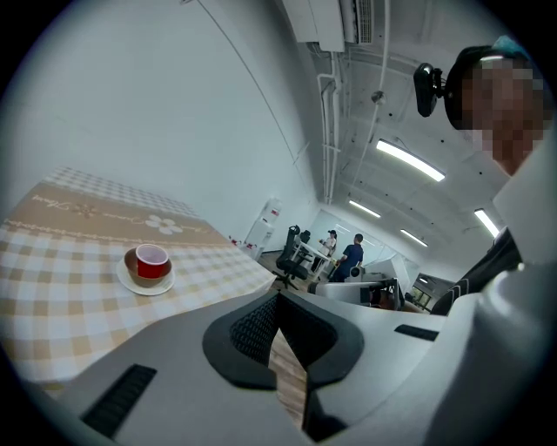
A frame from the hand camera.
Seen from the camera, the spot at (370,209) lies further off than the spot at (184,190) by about 3.10 metres.
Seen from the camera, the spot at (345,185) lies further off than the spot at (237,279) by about 4.03 metres.
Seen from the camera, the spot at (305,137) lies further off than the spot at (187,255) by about 1.76 metres.
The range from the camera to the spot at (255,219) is 2.25 metres.
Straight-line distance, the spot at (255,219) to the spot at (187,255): 1.83 metres.
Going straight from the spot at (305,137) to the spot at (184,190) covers 2.24 metres.
